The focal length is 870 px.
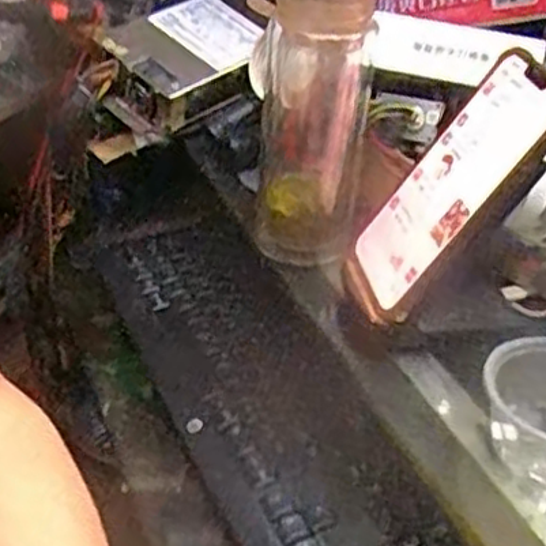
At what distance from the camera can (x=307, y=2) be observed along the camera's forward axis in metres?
0.503

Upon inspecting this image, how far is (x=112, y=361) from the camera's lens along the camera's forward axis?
67.9 cm

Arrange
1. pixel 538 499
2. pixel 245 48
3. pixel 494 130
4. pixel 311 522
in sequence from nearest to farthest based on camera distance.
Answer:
pixel 538 499, pixel 494 130, pixel 311 522, pixel 245 48

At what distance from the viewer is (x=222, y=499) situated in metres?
0.567

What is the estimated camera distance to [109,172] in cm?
71.3

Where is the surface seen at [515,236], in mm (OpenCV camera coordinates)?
(144, -22, 517)

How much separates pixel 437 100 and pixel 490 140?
0.378ft

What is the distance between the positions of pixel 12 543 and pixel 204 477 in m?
0.258

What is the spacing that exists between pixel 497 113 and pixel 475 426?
0.170m

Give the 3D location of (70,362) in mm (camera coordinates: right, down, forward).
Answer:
(-161, 71, 698)

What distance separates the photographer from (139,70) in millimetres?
670

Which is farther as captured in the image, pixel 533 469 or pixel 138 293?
pixel 138 293

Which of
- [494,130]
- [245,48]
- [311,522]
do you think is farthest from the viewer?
[245,48]

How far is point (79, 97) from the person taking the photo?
2.315 ft

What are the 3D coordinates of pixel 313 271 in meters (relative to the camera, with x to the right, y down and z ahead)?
(0.027, -0.001, 0.569)

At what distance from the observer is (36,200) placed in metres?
0.736

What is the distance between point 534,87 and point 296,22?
13.8cm

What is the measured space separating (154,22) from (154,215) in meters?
0.161

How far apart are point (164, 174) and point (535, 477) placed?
0.379 meters

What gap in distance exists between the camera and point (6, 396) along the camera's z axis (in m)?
0.415

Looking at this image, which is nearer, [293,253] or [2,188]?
[293,253]

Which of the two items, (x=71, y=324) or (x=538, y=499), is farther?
(x=71, y=324)

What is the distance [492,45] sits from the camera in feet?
1.856
